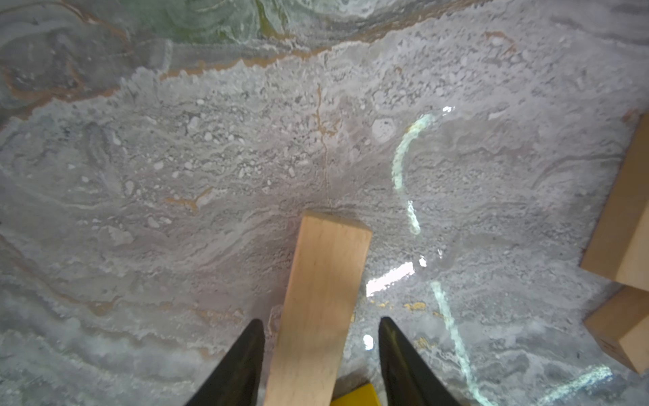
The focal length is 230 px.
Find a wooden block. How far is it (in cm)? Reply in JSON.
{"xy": [332, 247], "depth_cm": 9.3}
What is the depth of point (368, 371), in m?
0.118
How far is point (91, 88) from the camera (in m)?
0.092
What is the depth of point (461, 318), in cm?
11.6
